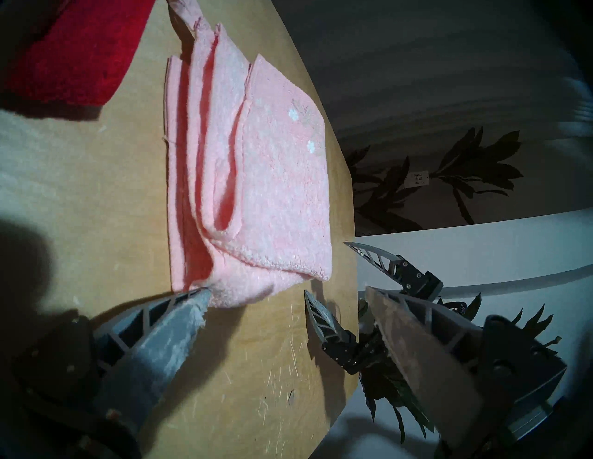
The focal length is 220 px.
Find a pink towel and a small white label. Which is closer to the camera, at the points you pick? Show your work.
Pink towel: at (248, 204), depth ≈ 13.7 cm
Small white label: at (417, 179), depth ≈ 112.4 cm
Comparison: 13.7 < 112.4
Closer: pink towel
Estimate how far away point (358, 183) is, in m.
1.258
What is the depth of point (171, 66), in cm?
12.0
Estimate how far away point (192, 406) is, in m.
0.109
